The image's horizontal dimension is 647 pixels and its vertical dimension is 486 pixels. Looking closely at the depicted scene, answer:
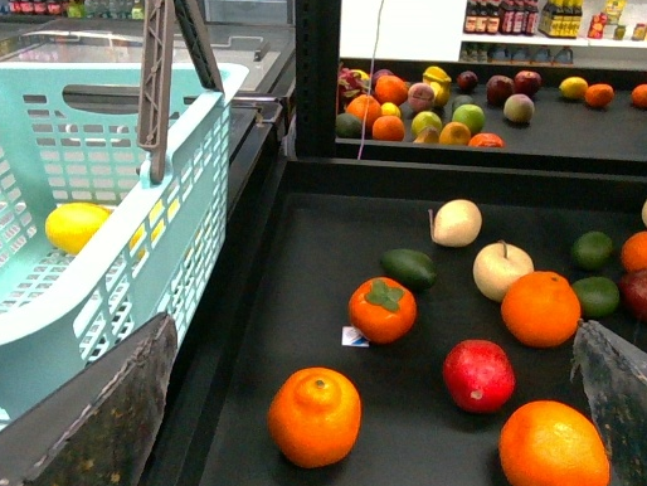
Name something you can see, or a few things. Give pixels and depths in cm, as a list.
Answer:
- teal basket (117, 286): 27.3 cm
- black shelf board (306, 349): 64.8 cm
- lemon (77, 227): 52.2 cm

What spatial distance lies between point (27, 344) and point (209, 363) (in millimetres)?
347

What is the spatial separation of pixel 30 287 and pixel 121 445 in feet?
1.678

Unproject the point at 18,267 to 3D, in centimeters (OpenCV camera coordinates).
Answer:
(-32.7, 2.6, 53.9)

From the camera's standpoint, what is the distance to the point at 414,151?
1012mm

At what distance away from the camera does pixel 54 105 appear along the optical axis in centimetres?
51.1

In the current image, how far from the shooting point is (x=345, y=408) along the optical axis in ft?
1.588

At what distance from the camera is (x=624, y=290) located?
2.319 feet

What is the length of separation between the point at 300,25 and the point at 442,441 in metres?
0.693

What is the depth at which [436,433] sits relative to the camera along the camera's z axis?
546mm

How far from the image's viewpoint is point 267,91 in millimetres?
1051

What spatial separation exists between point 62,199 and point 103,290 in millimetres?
368

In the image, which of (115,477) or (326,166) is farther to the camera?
(326,166)

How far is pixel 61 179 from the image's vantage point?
55.3 cm

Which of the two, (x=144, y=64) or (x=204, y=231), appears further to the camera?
(x=204, y=231)

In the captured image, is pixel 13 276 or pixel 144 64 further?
pixel 13 276

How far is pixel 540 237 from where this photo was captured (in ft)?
2.883

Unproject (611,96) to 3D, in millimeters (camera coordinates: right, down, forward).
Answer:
(861, -439, 1465)
